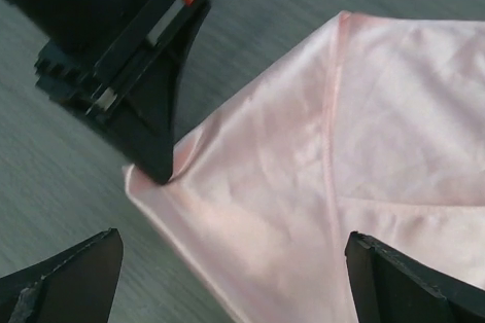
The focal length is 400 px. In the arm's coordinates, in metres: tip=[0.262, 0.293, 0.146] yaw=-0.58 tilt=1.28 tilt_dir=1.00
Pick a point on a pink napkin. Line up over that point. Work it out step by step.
Pink napkin: pixel (403, 132)
Spot straight below the gripper: (242, 300)
Offset right in the image ~ 0.119 m
Offset up in the image ~ 0.121 m
Image right, in the arm's axes = (cos(yaw), sin(yaw)) = (cos(-0.58), sin(-0.58)) = (0.836, -0.548)
Image up, in the arm's axes = (-sin(yaw), cos(yaw)) = (0.548, 0.836)
Move = offset right * image right + offset up * image up = 0.119 * (0.836, -0.548) + 0.121 * (0.548, 0.836) = (0.166, 0.036) m
New position = tip + move = (0.262, 0.293) + (0.166, 0.036) = (0.428, 0.329) m
Length of the move = sqrt(0.166**2 + 0.036**2) = 0.170 m
Lined up before moving (within 0.02 m)? 0.170 >= 0.02, so no
